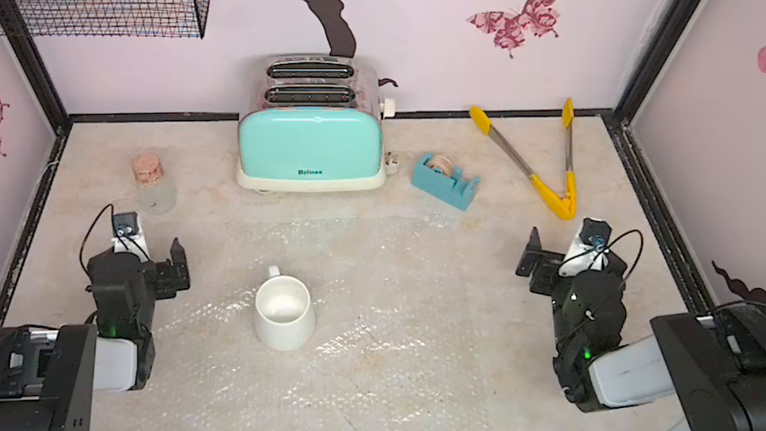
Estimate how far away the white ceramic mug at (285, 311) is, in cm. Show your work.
True span ≈ 12.3 cm
Edges: (285, 272), (285, 350)
Apparent span = 350 − 272 = 78 px
Focal length ≈ 590 px
Distance = focal length × true span ÷ apparent span = 590 × 12.3 ÷ 78 = 93.0 cm
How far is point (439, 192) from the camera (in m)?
1.073
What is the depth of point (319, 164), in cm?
107.6
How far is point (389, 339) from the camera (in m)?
0.925
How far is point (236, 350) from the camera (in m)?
0.916
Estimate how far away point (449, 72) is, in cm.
122.9
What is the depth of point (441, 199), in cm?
108.7
